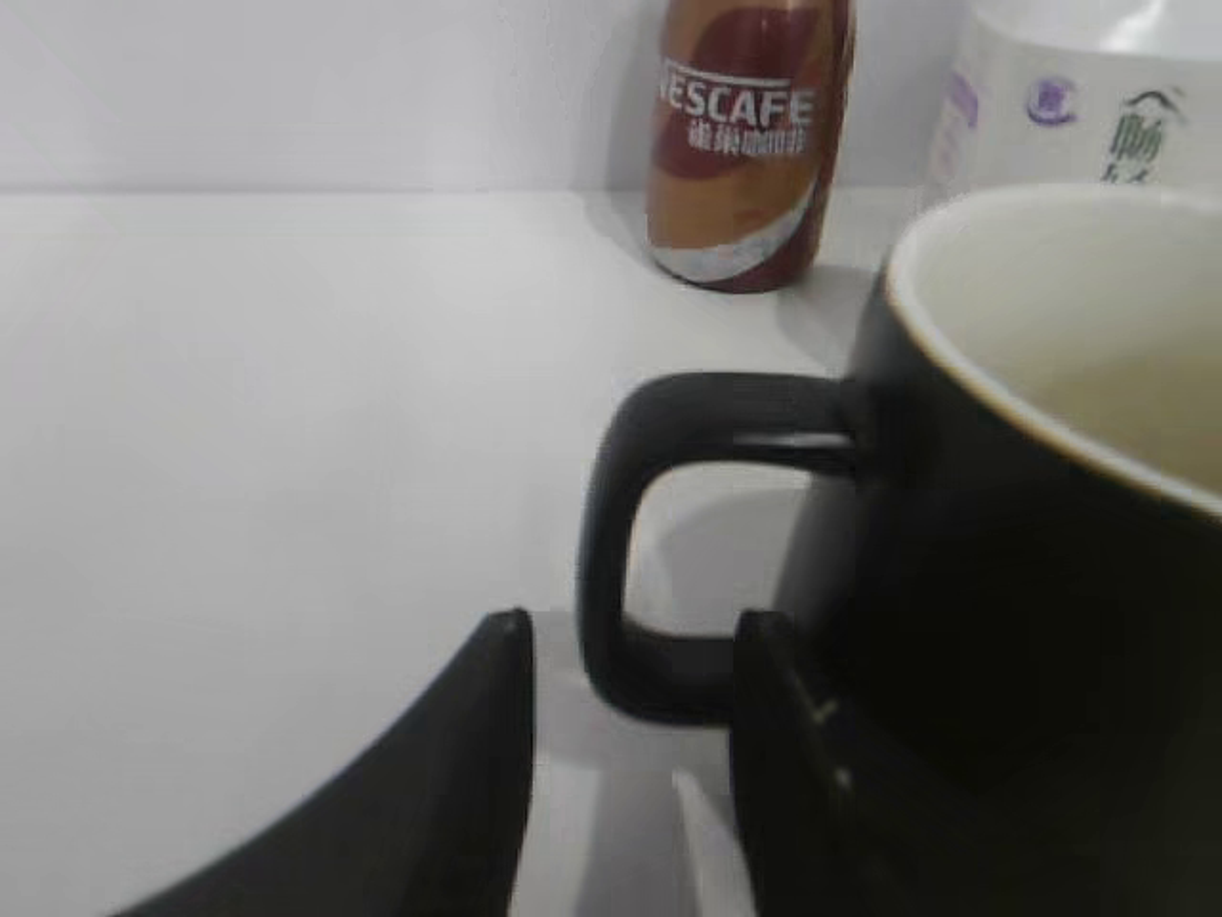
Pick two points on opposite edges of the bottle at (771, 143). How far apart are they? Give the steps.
Real span ~ 5.3 cm
Edges: (654, 131), (835, 151)
Apparent span = sqrt((835 - 654)**2 + (151 - 131)**2) = 182 px
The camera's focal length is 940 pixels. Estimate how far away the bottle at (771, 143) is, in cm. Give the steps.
Distance from the camera = focal length * real span / apparent span = 940 * 5.3 / 182 = 27.4 cm
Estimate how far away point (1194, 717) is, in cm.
8.0
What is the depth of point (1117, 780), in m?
0.087
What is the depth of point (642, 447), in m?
0.106
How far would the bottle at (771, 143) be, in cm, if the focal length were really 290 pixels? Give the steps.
Distance from the camera = focal length * real span / apparent span = 290 * 5.3 / 182 = 8.4 cm
